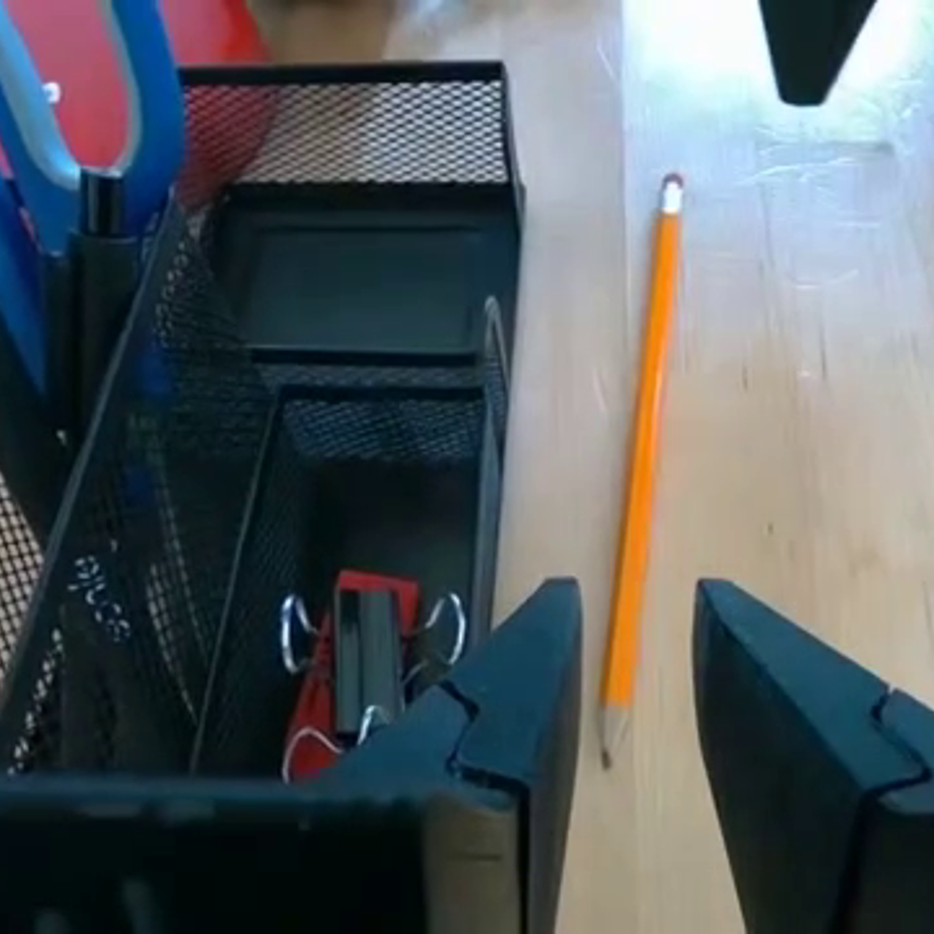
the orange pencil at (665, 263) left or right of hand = right
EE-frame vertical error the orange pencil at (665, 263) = 0.028 m up
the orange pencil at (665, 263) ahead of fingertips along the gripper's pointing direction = 0.175 m
